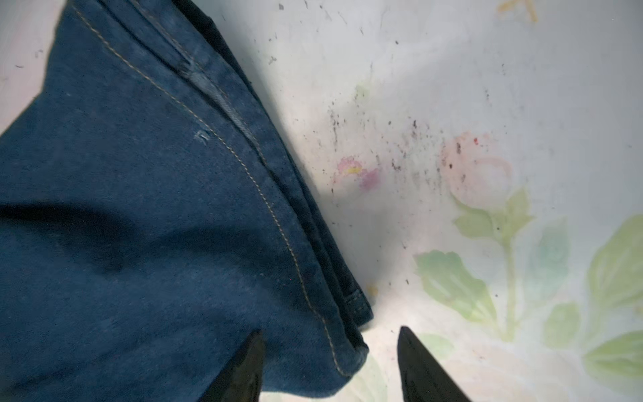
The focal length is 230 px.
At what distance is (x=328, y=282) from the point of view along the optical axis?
0.472 feet

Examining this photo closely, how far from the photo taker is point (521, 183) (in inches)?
4.94

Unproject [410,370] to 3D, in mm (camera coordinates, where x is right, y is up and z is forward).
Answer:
(28, -51, 77)

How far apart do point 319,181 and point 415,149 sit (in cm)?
6.1

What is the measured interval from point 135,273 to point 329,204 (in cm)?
12.4

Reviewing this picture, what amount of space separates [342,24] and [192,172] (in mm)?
128

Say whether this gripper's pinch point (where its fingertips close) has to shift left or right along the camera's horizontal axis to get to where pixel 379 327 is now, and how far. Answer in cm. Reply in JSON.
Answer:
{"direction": "right", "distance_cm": 3.4}

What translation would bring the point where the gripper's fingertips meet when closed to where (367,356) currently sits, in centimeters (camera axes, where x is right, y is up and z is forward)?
(2.7, -3.7, 5.0)

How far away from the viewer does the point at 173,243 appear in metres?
0.136

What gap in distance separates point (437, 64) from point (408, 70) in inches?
0.63

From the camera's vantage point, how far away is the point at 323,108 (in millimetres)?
146

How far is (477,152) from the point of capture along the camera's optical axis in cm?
12.9

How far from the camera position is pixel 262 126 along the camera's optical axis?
15.0 cm

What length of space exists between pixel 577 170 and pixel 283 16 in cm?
19.1

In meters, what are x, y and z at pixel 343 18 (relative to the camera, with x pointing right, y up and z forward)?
(0.011, 0.112, 0.142)

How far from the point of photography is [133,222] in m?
0.137

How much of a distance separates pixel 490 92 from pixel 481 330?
12.7 cm

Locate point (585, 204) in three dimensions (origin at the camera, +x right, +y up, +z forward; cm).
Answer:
(13.7, 0.3, 12.0)

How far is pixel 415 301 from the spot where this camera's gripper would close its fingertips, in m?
0.070

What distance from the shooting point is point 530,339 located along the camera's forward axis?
0.126 m

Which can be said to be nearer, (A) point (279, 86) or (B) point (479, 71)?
(B) point (479, 71)

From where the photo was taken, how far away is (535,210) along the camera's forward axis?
125 millimetres

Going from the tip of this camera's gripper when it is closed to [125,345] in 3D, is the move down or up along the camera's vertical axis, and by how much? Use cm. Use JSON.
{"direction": "down", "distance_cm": 2.9}
